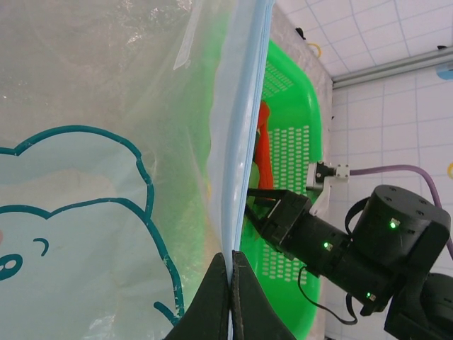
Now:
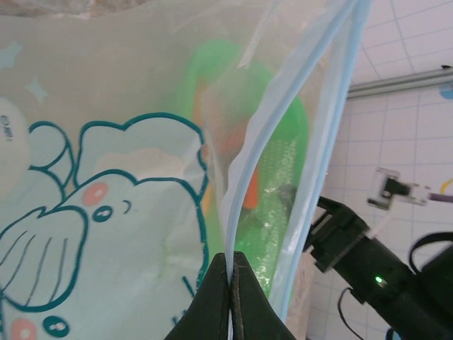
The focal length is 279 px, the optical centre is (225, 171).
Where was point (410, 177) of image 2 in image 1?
[414, 160]
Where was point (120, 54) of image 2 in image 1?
[121, 35]
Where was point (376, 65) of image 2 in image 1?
[372, 50]
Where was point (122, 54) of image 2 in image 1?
[124, 35]
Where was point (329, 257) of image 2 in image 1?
moved
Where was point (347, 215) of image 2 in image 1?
moved
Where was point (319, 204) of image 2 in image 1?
moved
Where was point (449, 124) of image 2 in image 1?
[449, 104]
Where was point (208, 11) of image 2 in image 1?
out of view
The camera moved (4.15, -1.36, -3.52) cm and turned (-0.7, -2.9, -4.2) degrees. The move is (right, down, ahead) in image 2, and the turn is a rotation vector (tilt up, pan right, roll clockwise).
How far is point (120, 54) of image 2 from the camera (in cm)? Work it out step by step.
Same point in image 1: (121, 35)
Lens distortion: small
Without the rotation = (121, 35) rotated by (0.7, 2.9, 4.2) degrees = (146, 26)
Disparity in y = 26 − 54 = -28 px
Pixels from centre = 26 − 171 = -145 px
Depth = (focal length × move down − pixels from centre × move ahead) / disparity = (279 × (-1.36) − (-145) × (-3.52)) / (-28) = (-379.44 − 510.4) / (-28) = -889.84 / (-28) = 31.8 cm
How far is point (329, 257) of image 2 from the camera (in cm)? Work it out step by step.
Same point in image 1: it moved, so can't triangulate
Depth by eye ≈ 27.9 cm
